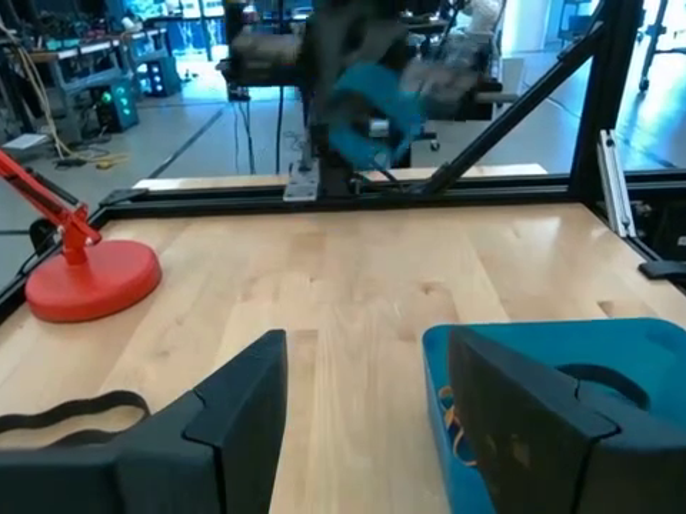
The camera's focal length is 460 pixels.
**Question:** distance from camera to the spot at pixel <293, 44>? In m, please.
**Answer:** 0.333 meters

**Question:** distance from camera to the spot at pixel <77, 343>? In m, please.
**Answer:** 0.442 meters

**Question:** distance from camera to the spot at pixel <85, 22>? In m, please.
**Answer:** 4.215 meters

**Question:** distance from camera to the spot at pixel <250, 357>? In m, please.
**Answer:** 0.087 meters

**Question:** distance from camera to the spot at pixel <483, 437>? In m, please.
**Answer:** 0.087 meters

